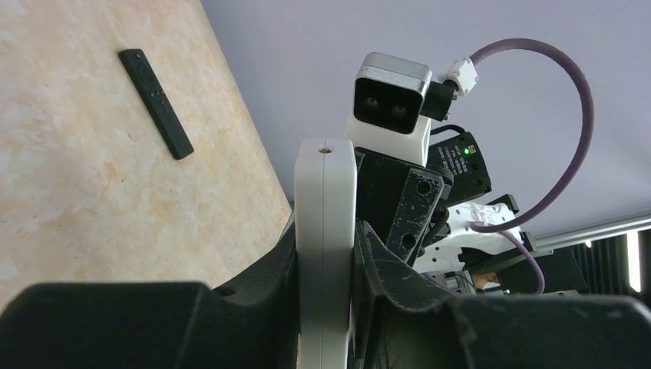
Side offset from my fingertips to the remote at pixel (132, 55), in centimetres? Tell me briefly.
Best guess: 25.4 cm left.

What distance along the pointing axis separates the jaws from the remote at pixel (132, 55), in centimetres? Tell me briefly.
31.3 cm forward.

